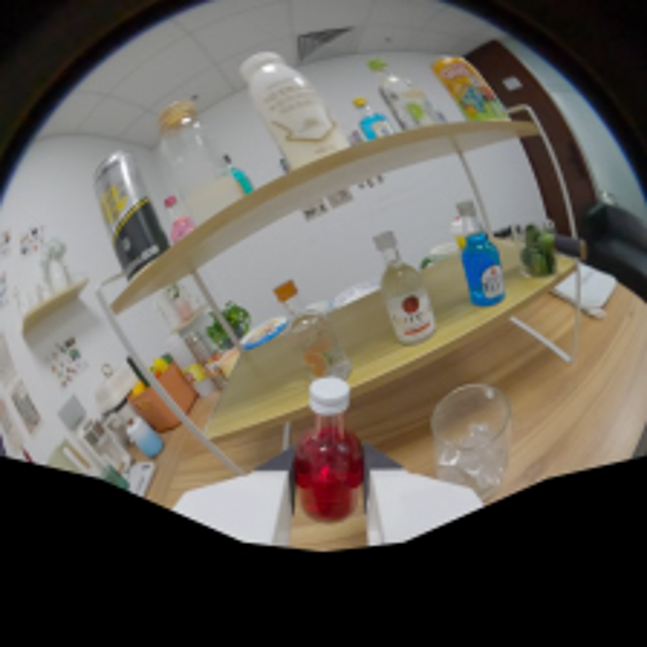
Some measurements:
farthest of the blue-rimmed bowl near [264, 333] and the blue bottle near [480, 264]:
The blue-rimmed bowl
the point at [417, 379]–the black-and-yellow canister near [134, 218] distance:
0.444 meters
depth at the light wooden shelf near [362, 362]:
0.232 meters
the orange container near [174, 385] distance from viewpoint:
0.644 meters
